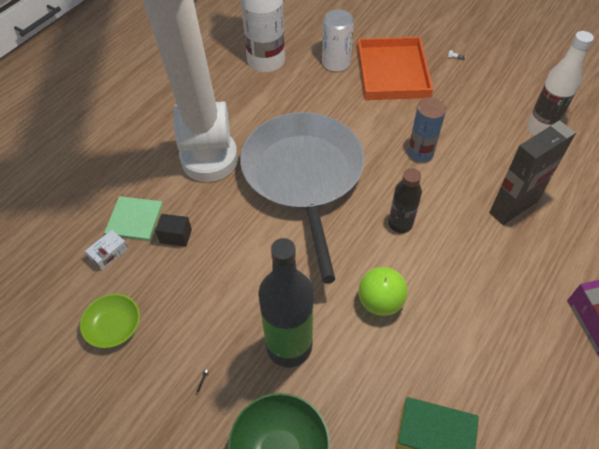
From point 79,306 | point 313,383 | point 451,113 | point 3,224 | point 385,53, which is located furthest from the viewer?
point 385,53

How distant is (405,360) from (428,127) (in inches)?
16.99

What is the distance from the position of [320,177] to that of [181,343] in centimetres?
41.9

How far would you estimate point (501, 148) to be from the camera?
3.888 ft

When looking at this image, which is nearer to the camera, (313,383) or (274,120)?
(313,383)

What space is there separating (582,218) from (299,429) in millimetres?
657

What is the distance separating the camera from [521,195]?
1.016 meters

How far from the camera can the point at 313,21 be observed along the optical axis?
142.3 centimetres

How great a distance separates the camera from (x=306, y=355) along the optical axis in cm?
91.9

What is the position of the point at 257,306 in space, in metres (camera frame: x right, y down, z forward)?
(-0.071, 0.140, 0.989)

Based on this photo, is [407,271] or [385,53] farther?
[385,53]

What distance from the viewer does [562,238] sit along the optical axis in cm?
106.1

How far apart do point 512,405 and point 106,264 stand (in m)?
0.718

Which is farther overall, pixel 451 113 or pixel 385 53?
pixel 385 53

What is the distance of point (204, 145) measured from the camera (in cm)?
107.3

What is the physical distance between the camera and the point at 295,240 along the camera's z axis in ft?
3.488

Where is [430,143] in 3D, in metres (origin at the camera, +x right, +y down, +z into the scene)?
(0.252, -0.156, 1.114)

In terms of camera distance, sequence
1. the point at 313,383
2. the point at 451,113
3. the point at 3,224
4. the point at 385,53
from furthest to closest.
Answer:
the point at 385,53 > the point at 451,113 > the point at 3,224 > the point at 313,383

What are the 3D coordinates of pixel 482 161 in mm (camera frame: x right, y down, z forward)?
(369, -127, 1166)

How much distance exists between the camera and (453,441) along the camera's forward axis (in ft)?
2.725

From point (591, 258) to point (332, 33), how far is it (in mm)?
680

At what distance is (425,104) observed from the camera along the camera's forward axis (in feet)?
3.511

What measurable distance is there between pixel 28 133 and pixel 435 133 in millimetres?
840
